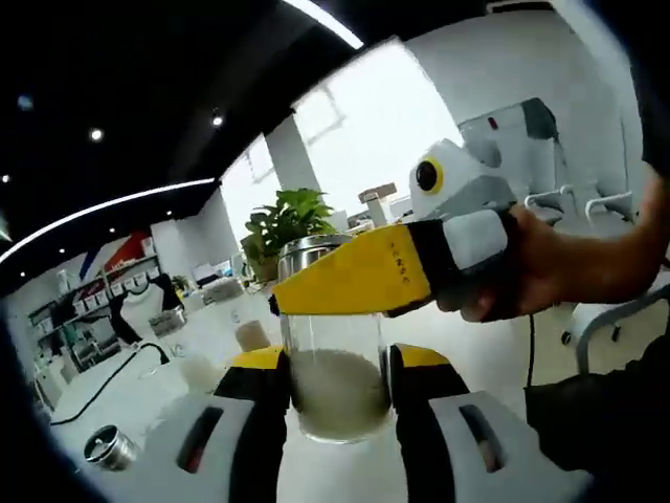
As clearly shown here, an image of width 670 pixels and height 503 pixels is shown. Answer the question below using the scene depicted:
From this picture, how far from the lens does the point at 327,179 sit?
261.5 centimetres

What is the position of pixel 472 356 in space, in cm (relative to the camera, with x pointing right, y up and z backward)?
(11.2, -9.2, -15.0)

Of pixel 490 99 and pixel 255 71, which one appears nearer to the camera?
pixel 490 99

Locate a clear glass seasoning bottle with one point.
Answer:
(335, 389)

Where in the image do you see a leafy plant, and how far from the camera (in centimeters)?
[288, 215], 87.3 centimeters

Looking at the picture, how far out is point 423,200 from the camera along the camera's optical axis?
0.512 feet

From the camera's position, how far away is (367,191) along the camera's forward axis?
173.1 cm

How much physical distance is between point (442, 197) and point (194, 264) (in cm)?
538.2

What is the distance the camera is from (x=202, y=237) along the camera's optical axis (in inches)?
181.39

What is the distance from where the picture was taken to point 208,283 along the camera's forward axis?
9.064 ft

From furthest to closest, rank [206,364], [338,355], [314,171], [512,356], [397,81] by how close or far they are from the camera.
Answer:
[314,171] → [397,81] → [206,364] → [512,356] → [338,355]

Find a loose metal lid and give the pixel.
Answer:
(108, 446)

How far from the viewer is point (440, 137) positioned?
1795 mm

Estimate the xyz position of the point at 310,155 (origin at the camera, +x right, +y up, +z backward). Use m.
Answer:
(-0.410, 1.207, -2.607)

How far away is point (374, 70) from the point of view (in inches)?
72.87

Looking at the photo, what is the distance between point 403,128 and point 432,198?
224.6 cm

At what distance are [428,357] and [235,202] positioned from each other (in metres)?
4.341

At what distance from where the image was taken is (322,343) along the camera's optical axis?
0.081 meters

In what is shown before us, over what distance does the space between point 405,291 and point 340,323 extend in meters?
0.031

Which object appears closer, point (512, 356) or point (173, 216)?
point (512, 356)
